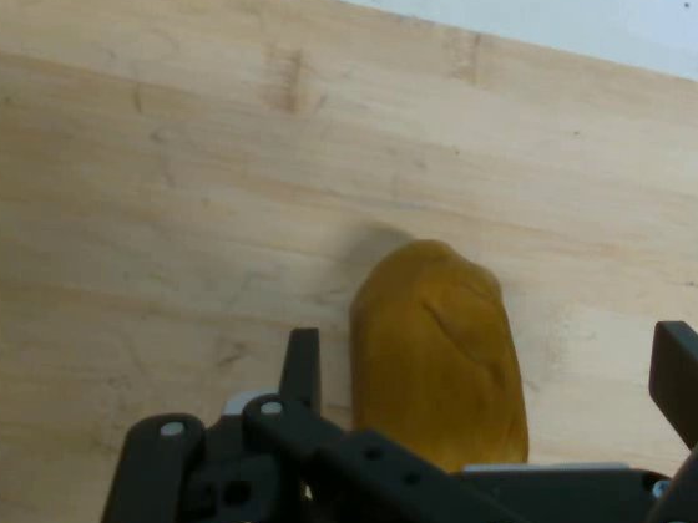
### The spot at pixel x=287, y=421 is less than 30cm from camera, true?
yes

### The spot at pixel x=239, y=156 is less than 10cm from camera, true?
no

### The spot at pixel x=343, y=36 is less than 60cm from camera, true?
yes

### The spot at pixel x=196, y=487 is less than 20cm from camera, true?
yes

### The spot at pixel x=183, y=376 is less than 51cm from camera, true?
yes

